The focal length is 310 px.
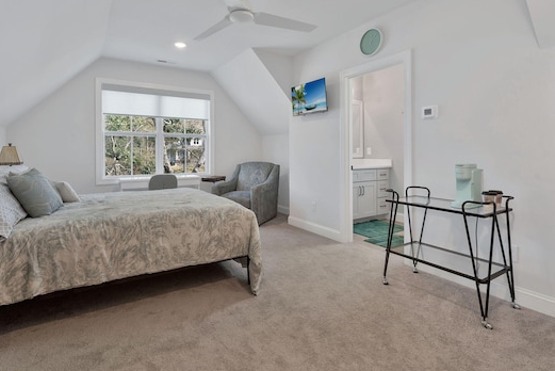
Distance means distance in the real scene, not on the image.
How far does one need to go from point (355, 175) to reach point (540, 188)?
2.47 meters

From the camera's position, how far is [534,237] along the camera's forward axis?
241 cm

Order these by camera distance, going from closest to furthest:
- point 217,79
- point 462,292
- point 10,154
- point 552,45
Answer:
point 552,45 < point 462,292 < point 10,154 < point 217,79

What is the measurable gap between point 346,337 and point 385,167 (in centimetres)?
358

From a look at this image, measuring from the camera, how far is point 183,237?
94.3 inches

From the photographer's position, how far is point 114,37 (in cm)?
367

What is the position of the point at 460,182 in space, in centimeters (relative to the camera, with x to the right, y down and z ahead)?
(142, -3, 255)

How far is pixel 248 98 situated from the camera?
17.3 ft

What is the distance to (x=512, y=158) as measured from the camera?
2472 mm

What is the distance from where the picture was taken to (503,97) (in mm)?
2493

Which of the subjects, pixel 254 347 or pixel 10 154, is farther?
pixel 10 154

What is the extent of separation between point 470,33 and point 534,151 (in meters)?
1.07

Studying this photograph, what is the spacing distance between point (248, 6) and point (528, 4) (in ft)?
6.22

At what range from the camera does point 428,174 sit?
301cm

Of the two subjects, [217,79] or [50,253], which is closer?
[50,253]

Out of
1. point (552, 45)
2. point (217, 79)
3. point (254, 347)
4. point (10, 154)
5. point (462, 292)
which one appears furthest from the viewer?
point (217, 79)

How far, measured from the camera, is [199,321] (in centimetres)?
211

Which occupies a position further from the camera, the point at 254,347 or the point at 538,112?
the point at 538,112

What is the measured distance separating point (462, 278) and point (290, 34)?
3.10 metres

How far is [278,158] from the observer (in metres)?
5.68

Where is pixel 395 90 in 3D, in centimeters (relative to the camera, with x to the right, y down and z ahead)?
(189, -154, 511)

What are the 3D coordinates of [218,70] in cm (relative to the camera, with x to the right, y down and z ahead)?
(-100, -194, 517)

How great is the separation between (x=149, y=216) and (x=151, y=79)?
3432 mm
